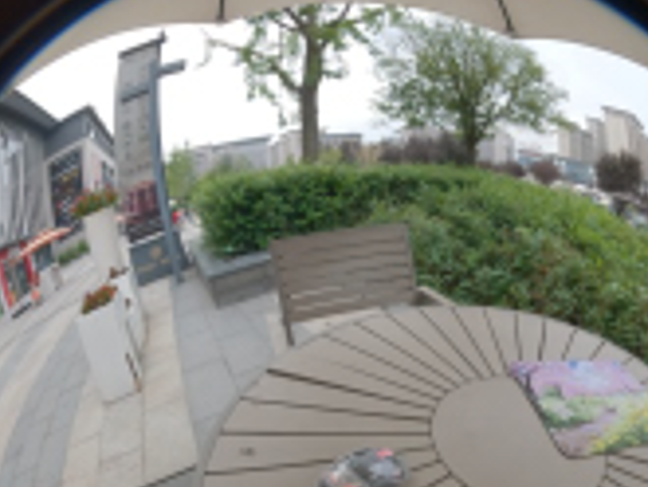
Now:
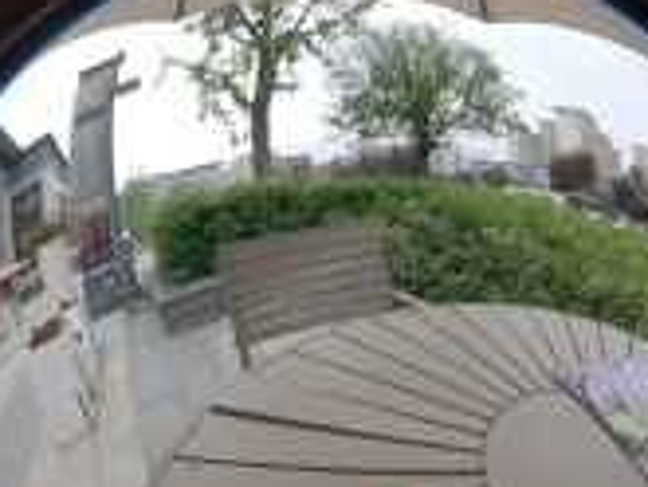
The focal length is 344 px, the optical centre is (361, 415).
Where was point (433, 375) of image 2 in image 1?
[419, 359]
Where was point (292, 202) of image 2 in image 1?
[339, 187]
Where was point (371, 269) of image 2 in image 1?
[401, 265]
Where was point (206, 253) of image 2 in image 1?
[254, 231]
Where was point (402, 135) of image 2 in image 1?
[450, 124]
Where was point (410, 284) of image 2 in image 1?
[446, 274]
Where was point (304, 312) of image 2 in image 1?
[341, 299]
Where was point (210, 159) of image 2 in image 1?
[257, 133]
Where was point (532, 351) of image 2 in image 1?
[501, 347]
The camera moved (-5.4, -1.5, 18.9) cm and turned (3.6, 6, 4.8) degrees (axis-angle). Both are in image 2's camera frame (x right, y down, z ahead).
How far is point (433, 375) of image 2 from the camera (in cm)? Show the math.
Match in image 1: (419, 359)
Lens distortion: small
With the camera's turn undone = (419, 359) rotated by (-3.6, -6, -4.8) degrees = (378, 378)
Parallax in x = 378 − 433 = -55 px
Pixels from centre = 378 − 361 = 17 px
Depth = (focal length × move right − pixels from centre × move ahead) ÷ parallax = (344 × (-5.4) − 17 × 18.9) ÷ (-55) = (-1857.6 − 321.3) ÷ (-55) = -2178.9 ÷ (-55) = 39.6 cm
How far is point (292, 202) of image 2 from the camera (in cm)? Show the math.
Match in image 1: (339, 187)
Lens distortion: too large to triangulate
Estimated depth ≈ 297.7 cm
